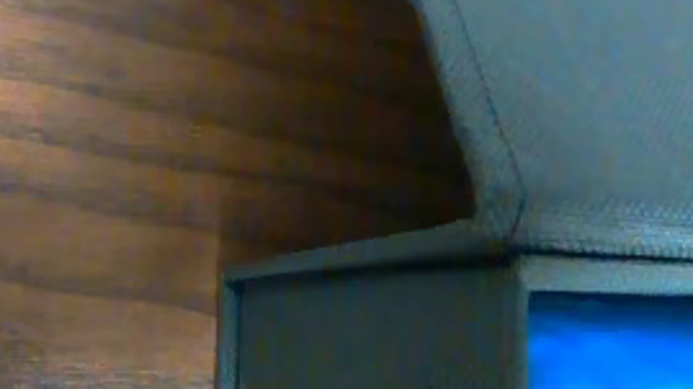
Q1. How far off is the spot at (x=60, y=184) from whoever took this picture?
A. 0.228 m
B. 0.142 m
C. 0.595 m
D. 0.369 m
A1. B

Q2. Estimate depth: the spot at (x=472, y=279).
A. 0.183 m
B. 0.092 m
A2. B

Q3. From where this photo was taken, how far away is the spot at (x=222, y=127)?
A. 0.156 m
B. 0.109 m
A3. A

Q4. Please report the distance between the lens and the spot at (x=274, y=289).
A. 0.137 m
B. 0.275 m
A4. A

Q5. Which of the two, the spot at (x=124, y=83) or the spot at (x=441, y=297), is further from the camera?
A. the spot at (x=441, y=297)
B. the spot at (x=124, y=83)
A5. B

